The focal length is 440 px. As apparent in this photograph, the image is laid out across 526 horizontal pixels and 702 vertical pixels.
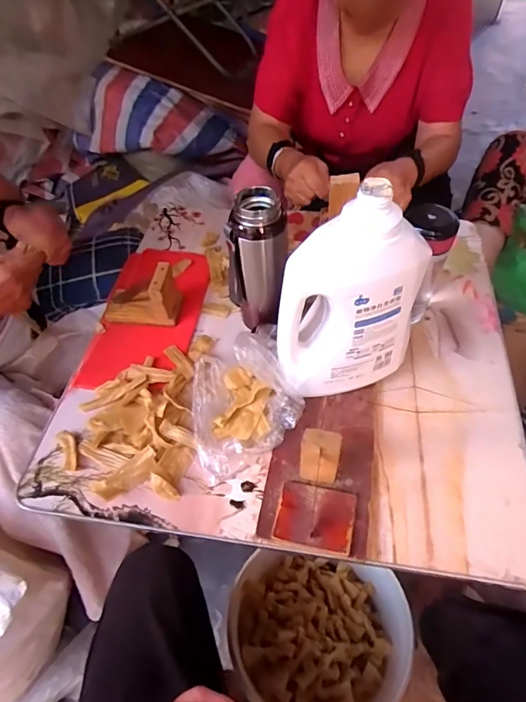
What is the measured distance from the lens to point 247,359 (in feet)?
1.704

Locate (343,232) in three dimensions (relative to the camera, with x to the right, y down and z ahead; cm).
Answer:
(7.5, -11.1, 41.1)

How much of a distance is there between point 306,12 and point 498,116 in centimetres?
160.2

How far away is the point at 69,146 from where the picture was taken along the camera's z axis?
181.5 centimetres

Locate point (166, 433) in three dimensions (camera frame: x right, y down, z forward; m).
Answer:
(-0.121, 0.103, 0.548)

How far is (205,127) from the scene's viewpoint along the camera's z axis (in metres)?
1.664

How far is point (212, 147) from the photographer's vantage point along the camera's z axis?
5.591ft

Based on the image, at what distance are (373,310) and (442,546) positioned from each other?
0.261 meters

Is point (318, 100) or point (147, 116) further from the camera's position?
point (147, 116)

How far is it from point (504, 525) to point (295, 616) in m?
0.376

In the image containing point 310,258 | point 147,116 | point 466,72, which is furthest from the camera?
point 147,116

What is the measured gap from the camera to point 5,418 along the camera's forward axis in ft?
2.035

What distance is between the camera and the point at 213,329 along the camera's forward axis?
675 mm

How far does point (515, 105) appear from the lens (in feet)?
6.814

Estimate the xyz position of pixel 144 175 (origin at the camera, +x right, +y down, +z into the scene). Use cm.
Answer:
(-45.5, -67.5, 169.1)

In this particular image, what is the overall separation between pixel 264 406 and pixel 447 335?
294 millimetres

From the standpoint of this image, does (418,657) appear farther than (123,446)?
Yes

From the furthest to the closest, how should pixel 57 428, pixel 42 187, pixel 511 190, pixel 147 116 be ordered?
1. pixel 42 187
2. pixel 147 116
3. pixel 511 190
4. pixel 57 428

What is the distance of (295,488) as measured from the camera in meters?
0.489

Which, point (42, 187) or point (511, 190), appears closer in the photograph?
point (511, 190)

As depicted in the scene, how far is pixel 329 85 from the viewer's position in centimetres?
89.3

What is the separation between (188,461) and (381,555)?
0.247m

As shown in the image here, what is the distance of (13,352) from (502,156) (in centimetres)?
116.4
